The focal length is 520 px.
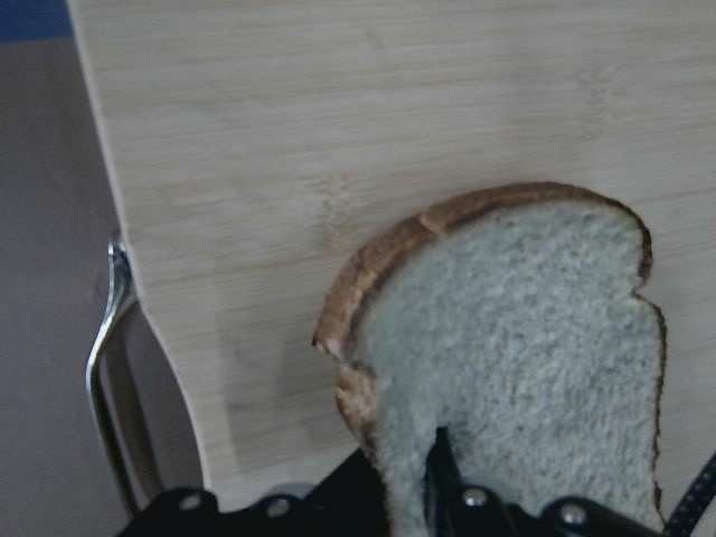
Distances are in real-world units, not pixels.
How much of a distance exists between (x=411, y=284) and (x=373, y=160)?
0.03 m

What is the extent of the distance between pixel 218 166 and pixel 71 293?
5.0 cm

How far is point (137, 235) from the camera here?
0.12 metres

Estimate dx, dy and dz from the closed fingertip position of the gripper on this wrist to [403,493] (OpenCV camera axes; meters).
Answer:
(-0.001, -0.003, -0.035)

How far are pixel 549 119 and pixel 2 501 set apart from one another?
0.18m

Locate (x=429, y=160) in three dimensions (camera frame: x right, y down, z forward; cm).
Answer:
(1.7, -2.7, 13.0)

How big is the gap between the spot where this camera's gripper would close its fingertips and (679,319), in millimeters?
101

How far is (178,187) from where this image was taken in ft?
0.38

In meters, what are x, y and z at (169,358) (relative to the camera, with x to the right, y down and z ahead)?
(-0.046, 0.022, 0.126)

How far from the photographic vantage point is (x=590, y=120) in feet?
0.46

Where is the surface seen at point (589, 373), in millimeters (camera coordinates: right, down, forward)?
(61, 28, 140)

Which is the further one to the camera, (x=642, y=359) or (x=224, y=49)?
(x=642, y=359)

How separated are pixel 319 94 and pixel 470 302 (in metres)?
0.06

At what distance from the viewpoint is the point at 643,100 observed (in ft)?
0.47

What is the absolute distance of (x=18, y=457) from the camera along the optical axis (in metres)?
0.14

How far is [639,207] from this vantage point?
151 millimetres

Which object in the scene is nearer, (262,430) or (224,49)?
(224,49)

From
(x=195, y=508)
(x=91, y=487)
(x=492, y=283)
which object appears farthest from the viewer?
(x=91, y=487)

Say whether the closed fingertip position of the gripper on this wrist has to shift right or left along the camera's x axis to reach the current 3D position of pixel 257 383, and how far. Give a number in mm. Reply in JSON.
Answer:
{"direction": "left", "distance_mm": 38}

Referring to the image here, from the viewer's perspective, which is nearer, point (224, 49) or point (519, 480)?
point (224, 49)

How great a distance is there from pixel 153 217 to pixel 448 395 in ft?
0.26

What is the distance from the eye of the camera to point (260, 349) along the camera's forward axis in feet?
0.43

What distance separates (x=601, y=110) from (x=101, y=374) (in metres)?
0.15

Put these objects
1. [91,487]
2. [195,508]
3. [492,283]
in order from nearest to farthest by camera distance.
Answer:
[195,508], [492,283], [91,487]

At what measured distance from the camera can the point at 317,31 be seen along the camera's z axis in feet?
0.38

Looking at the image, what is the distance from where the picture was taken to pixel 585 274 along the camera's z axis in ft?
0.43
